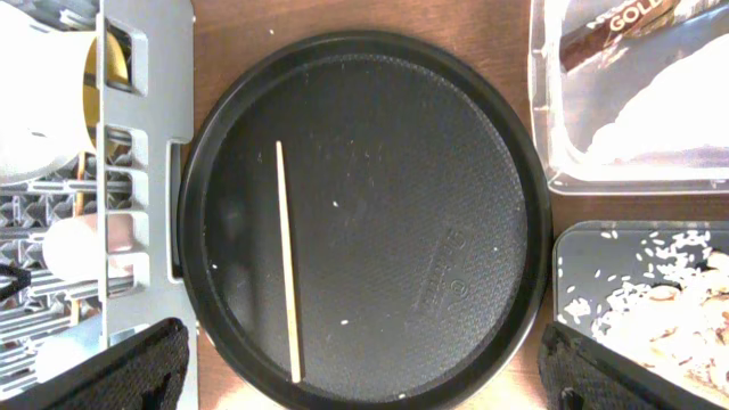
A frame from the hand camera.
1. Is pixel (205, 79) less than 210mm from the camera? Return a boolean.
false
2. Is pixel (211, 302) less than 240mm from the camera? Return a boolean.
false
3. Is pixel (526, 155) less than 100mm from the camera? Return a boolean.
false
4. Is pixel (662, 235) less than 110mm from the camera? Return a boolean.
false
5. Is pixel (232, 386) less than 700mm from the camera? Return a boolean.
true
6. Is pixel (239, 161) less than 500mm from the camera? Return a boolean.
true
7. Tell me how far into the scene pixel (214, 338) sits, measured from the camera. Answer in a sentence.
It's about 384mm away.
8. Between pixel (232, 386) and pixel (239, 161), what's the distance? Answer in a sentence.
They're about 244mm apart.
